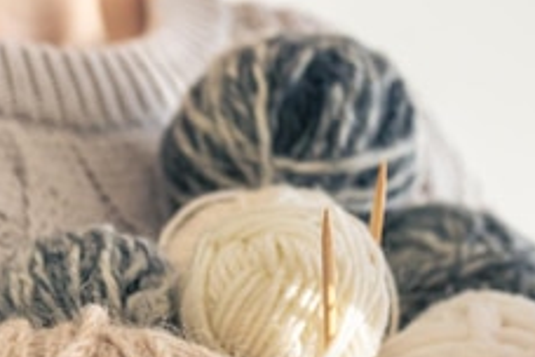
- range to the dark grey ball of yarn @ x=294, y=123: 88 centimeters
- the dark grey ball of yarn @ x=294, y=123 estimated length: 9 centimeters
